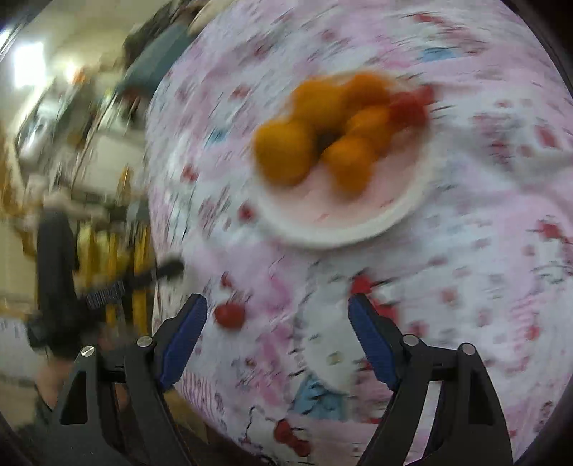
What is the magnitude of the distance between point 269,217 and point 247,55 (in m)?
0.343

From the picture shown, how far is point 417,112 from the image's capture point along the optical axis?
0.396ft

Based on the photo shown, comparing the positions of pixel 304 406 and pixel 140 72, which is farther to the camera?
pixel 140 72

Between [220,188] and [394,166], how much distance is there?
0.681 feet

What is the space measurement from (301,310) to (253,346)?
0.065 metres

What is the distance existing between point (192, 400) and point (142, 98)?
24.35 inches

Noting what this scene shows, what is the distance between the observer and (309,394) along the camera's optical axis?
0.498 feet

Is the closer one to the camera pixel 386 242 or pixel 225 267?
pixel 386 242

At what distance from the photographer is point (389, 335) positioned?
7.5 cm

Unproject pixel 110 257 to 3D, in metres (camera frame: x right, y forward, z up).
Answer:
(-1.238, 1.283, -0.141)

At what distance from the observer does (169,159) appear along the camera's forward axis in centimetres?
37.5

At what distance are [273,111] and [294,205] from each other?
14.1cm

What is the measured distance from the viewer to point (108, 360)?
0.186 feet

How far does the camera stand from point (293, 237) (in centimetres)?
17.9

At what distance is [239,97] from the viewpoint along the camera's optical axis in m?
0.298

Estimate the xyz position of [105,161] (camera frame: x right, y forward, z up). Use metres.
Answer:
(-1.888, 1.761, 0.850)

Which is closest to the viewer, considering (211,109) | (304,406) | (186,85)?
(304,406)

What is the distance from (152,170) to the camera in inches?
16.15

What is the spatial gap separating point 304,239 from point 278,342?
0.327 feet

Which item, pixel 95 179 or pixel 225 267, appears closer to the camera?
pixel 225 267

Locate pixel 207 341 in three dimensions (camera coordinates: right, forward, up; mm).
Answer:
(-83, 234, -123)

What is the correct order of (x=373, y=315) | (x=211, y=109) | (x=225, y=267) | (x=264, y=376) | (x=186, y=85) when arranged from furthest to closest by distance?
(x=186, y=85), (x=211, y=109), (x=225, y=267), (x=264, y=376), (x=373, y=315)

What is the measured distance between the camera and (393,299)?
140 mm
